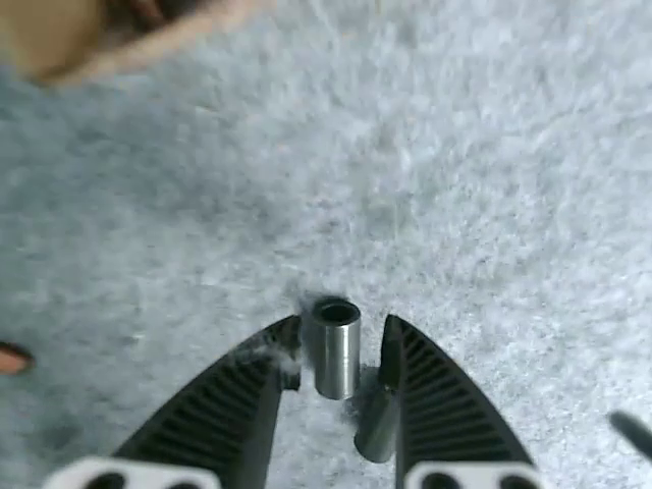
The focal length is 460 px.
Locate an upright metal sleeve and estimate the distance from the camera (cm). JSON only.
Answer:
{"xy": [336, 346], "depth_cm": 16.9}

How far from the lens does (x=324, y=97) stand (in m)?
0.150

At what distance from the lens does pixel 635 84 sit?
147 millimetres

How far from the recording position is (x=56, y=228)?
16.7cm

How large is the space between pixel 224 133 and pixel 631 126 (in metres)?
0.134

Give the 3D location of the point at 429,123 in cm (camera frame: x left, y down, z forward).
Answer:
(-3.0, -4.0, 15.2)

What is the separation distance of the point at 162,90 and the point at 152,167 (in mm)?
26

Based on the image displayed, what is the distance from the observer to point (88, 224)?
166mm

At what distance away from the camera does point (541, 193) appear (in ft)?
0.524

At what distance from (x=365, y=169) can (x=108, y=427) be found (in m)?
0.156

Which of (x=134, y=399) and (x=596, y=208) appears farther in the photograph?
(x=134, y=399)

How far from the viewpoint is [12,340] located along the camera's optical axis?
184 millimetres

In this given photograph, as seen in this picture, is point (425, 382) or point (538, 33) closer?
point (425, 382)

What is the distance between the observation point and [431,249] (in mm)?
168

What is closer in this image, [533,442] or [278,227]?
[278,227]

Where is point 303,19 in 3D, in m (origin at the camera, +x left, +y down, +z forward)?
(0.011, -0.069, 0.142)

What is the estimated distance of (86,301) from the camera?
177 millimetres

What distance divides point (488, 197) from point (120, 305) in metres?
0.143
